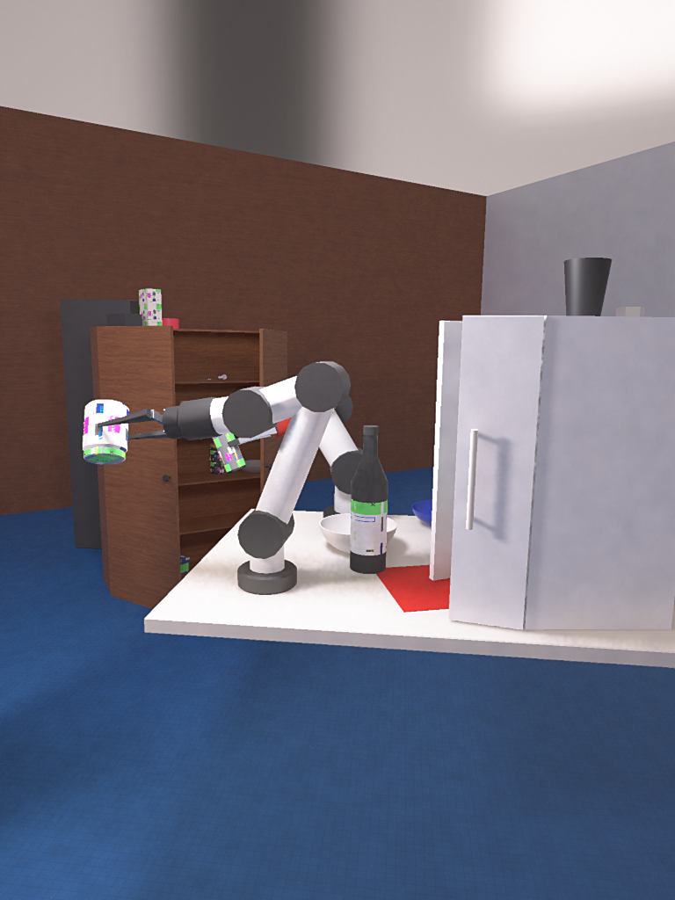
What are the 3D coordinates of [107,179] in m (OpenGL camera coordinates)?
(-1.505, 1.770, -3.952)

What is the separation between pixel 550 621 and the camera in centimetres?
100.0

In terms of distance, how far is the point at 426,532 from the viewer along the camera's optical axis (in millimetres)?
1535

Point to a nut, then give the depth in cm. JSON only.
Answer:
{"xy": [630, 311], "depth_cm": 99.2}

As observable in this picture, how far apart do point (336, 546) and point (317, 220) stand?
3955mm

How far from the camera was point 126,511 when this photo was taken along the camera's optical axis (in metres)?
2.549

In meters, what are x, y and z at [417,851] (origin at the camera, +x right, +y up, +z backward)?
(0.179, -0.891, -1.340)

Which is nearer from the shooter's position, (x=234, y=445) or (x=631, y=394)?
(x=631, y=394)

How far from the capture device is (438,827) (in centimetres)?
140.7

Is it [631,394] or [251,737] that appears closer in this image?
[631,394]

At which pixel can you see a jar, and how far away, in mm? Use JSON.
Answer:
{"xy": [105, 438], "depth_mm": 1141}

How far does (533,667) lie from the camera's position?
6.968 feet

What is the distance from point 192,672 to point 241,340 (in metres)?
1.642

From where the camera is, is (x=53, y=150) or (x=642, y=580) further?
(x=53, y=150)

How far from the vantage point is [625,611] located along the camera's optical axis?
100.2 centimetres

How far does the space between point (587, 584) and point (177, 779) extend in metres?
1.175

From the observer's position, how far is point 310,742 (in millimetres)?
1705

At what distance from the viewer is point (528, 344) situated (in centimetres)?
92.3

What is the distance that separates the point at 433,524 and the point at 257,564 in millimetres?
350
